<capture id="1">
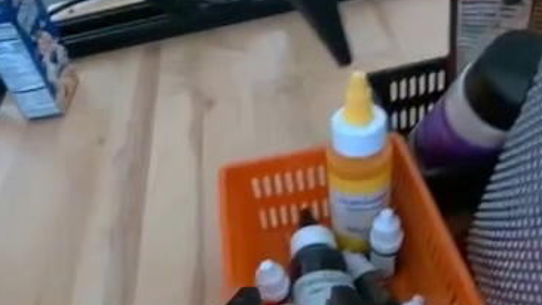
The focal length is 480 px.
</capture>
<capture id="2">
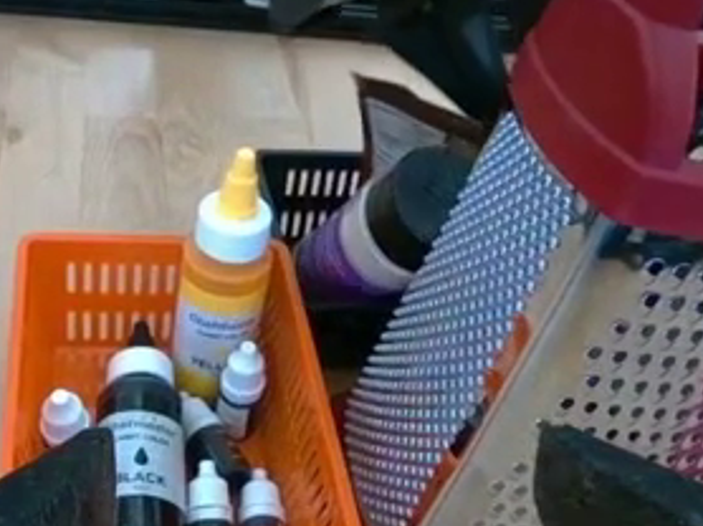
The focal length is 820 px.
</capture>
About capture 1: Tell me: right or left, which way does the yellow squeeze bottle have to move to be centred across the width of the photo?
left
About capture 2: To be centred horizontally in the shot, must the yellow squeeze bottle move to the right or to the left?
right
